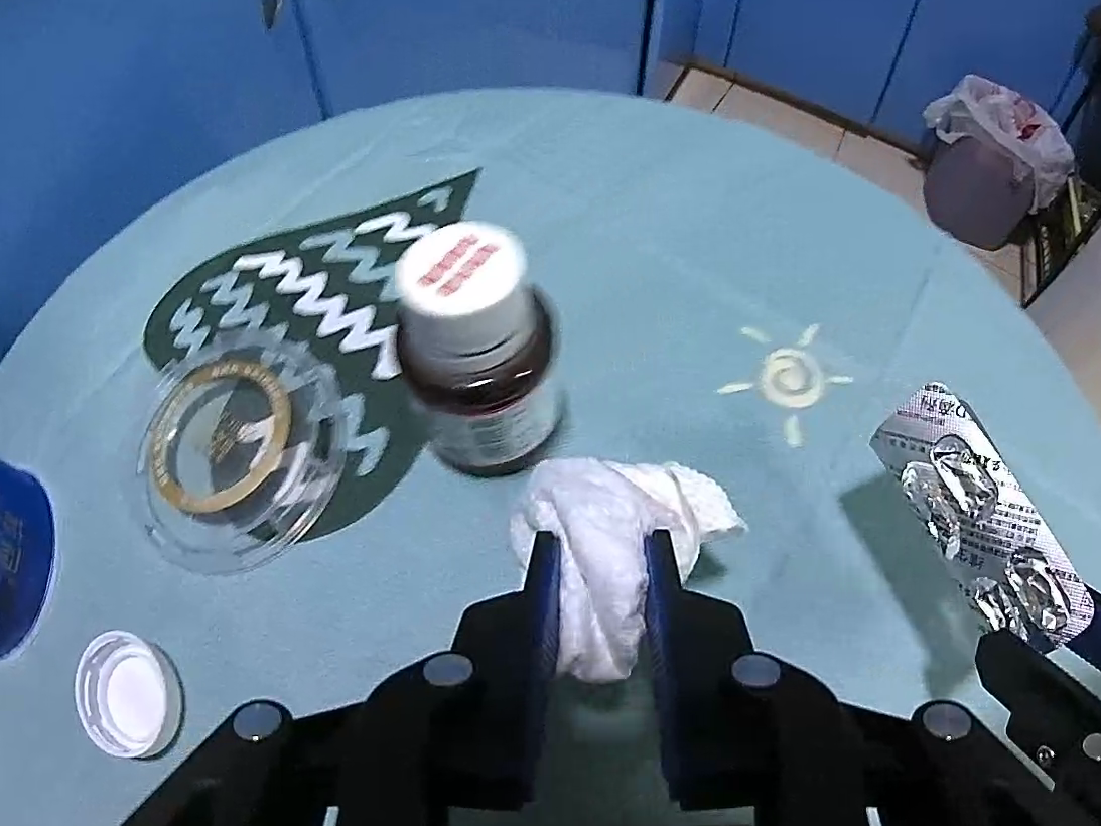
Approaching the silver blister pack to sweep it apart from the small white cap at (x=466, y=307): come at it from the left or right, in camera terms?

left

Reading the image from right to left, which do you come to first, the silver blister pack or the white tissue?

the silver blister pack

